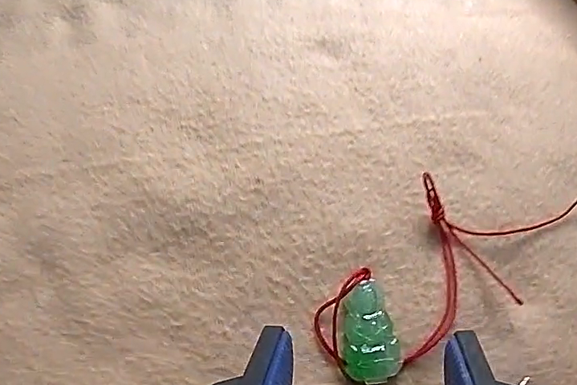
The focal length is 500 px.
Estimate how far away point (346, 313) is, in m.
0.14
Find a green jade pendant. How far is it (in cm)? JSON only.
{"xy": [368, 342], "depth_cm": 13.7}
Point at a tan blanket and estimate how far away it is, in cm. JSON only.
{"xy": [70, 132], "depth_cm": 15.0}
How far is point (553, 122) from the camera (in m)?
0.20
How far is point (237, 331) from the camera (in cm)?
13.4
